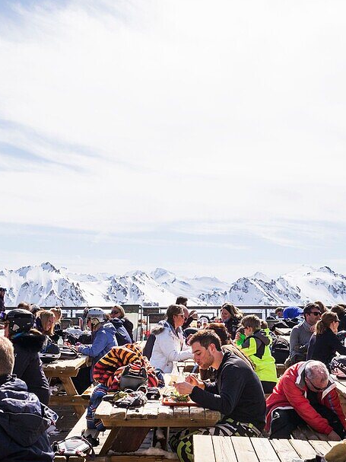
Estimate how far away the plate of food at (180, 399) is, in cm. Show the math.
Opposite edges: (162, 404), (196, 404)
Actual size ≈ 29.5 cm
Apparent size = 196 − 162 = 34 px
Focal length ≈ 640 px
Depth = focal length × actual size / apparent size = 640 × 29.5 / 34 = 555.3 cm
